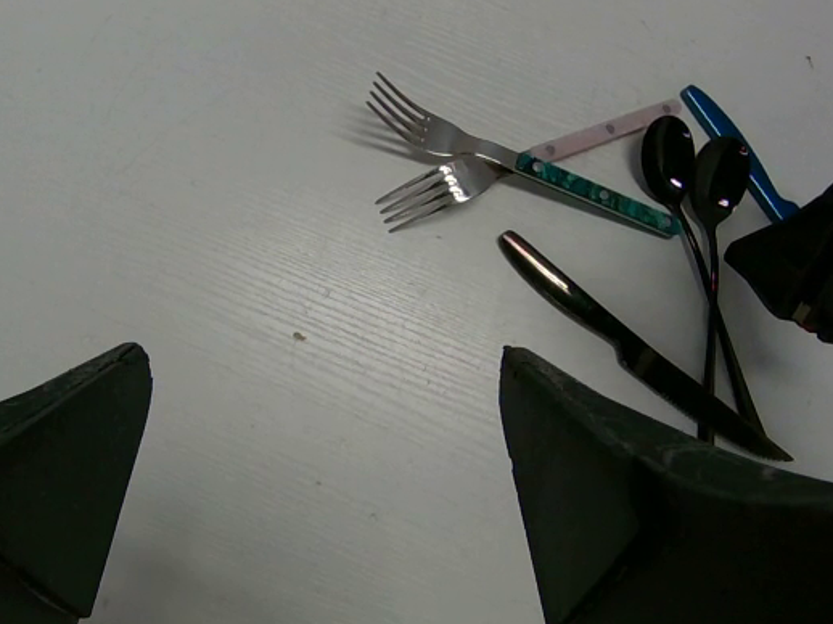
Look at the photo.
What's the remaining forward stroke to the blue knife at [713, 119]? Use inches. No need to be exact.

10 in

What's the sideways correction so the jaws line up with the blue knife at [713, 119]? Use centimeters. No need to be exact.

right: 25 cm

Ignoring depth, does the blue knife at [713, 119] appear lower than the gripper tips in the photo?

no

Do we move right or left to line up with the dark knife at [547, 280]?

right

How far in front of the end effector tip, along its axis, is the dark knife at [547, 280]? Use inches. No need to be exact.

6 in

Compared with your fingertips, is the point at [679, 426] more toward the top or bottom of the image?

bottom

